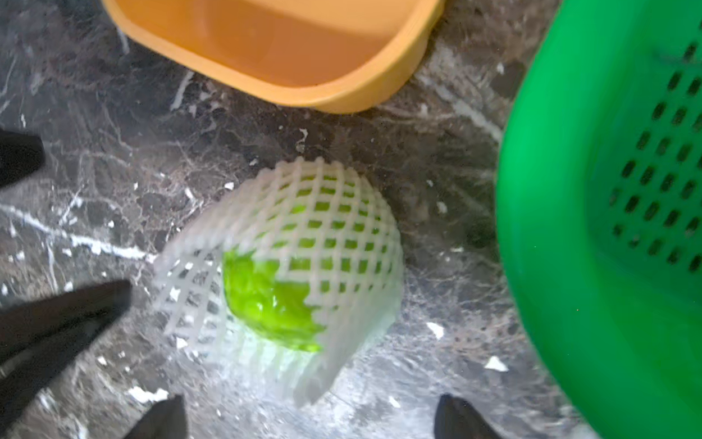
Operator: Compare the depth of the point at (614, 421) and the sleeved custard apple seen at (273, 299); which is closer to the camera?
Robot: the point at (614, 421)
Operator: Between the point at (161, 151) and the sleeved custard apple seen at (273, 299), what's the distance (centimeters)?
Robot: about 14.9 cm
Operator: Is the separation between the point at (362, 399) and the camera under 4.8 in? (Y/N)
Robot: N
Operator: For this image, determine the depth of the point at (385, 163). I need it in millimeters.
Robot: about 191 mm
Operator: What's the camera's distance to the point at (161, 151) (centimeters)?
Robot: about 22.5 cm
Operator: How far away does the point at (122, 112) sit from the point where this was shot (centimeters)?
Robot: about 23.3 cm
